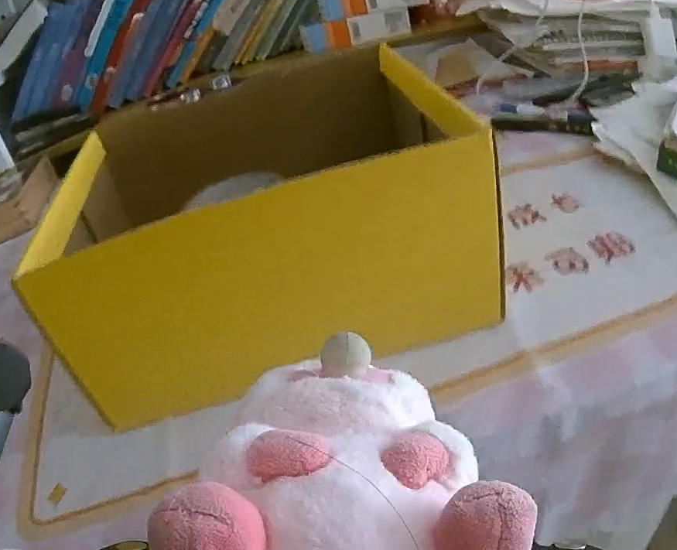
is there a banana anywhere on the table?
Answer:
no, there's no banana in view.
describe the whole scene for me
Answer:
an open yellow cardboard box sits on a cloth-covered table, with something pale and rounded partly visible inside it. a white and pink plush toy is in front of the box, close to the camera. behind it there's a row of books, plus stacks of paper and some pens off to the right.
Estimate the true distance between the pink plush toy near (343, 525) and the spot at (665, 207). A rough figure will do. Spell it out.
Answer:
forty centimetres
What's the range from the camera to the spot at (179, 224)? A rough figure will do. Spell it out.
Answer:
twenty-five centimetres
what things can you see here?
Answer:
yellow cardboard box, pink and white plush toy, books, papers, pens, tablecloth
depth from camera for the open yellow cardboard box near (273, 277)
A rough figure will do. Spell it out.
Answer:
twenty-eight centimetres
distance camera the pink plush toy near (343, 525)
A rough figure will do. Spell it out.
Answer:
nine centimetres
